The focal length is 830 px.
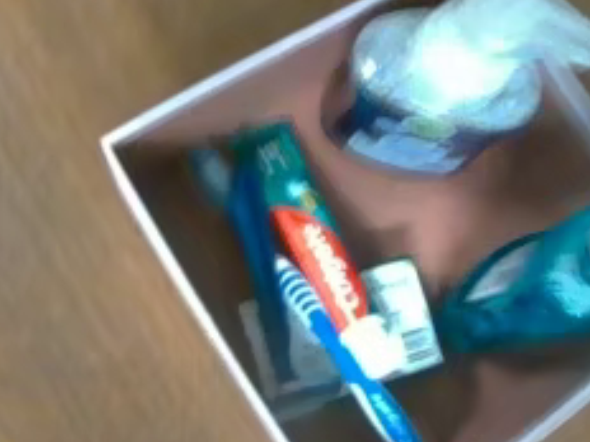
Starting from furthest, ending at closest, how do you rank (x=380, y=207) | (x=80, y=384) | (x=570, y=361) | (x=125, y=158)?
(x=380, y=207), (x=80, y=384), (x=570, y=361), (x=125, y=158)

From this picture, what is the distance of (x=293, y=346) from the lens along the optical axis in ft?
1.289

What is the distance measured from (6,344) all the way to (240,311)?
109 millimetres

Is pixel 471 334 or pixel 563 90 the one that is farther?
pixel 471 334

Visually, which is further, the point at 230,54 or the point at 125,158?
the point at 230,54

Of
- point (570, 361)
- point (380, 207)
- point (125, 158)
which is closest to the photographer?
point (125, 158)

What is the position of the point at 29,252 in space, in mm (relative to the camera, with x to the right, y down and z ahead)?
(-126, 14, 414)

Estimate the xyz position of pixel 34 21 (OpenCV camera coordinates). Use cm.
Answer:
(-13.4, -10.5, 43.7)

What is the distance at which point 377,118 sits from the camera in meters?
0.370

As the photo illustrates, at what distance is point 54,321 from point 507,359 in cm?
22.4

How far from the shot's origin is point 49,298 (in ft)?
1.347

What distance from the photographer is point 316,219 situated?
0.387 metres

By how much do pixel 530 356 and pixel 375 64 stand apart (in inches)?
6.93

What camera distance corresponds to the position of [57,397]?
40.3 centimetres

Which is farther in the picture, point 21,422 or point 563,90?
point 21,422

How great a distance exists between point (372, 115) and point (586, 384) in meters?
0.149

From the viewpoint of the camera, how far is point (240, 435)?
0.408 meters

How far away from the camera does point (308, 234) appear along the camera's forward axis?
0.384m

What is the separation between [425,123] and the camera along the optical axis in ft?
1.159

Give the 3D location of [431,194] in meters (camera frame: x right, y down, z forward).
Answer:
(0.074, -0.015, 0.441)

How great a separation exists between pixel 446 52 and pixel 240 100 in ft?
0.349

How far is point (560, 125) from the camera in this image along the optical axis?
1.267 feet

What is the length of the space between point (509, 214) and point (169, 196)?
0.595 feet
